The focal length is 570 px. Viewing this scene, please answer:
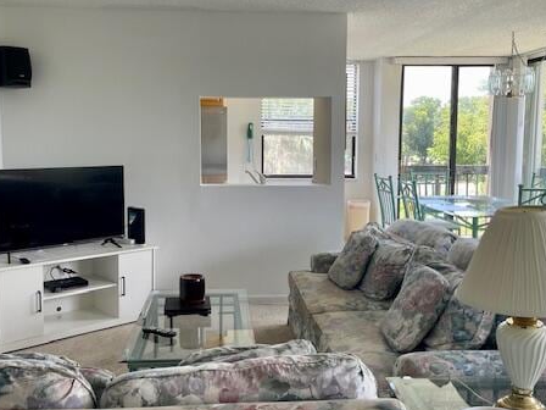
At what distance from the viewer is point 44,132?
4560 mm

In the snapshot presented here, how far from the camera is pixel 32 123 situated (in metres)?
4.54

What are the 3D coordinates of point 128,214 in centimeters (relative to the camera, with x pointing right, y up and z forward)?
(-115, -7, 451)

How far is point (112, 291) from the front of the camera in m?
4.37

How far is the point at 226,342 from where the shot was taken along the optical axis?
2.91 metres

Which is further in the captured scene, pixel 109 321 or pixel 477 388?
pixel 109 321

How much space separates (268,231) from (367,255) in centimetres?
136

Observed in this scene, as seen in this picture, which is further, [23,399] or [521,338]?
[521,338]

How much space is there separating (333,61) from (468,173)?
11.9 ft

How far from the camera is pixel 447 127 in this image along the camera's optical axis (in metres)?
7.58

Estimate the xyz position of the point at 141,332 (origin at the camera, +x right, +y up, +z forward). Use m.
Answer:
(-0.69, -0.67, 2.99)

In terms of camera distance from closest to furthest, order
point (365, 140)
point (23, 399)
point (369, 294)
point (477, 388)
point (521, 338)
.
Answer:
point (23, 399)
point (521, 338)
point (477, 388)
point (369, 294)
point (365, 140)

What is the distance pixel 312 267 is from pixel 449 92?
425cm

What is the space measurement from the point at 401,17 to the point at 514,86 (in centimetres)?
130

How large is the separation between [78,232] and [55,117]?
989 mm

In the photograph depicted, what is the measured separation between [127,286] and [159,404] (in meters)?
3.05

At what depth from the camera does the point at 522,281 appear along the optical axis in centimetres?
164

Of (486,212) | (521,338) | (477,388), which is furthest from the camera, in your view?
(486,212)

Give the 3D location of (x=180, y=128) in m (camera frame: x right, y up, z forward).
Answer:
(-0.77, 0.63, 4.72)

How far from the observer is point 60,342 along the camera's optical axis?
402 cm

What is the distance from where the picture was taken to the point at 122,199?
4.50m

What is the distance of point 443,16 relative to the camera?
190 inches

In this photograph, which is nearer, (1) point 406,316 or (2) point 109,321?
(1) point 406,316
